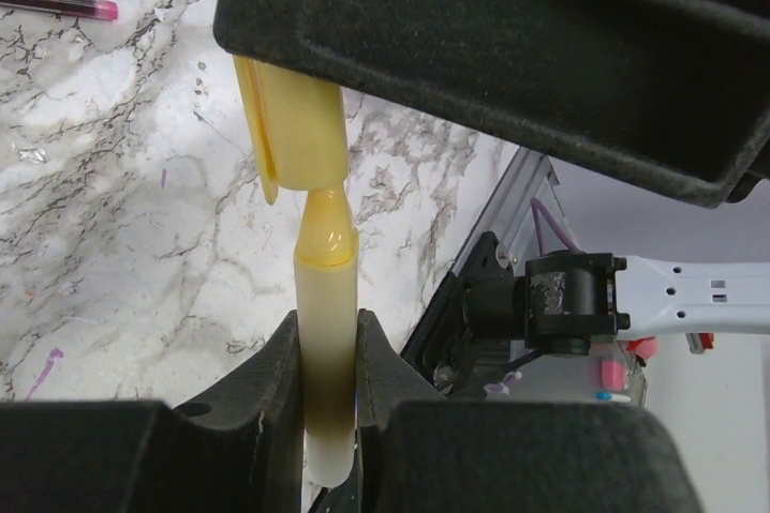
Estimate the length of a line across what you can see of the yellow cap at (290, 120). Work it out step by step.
Actual span ≈ 1.9 cm
Edge pixels: (251, 130), (342, 109)
Apparent span = √((342 - 251)² + (130 - 109)²) = 93 px
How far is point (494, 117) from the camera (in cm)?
7.1
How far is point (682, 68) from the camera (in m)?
0.066
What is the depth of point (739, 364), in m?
2.312
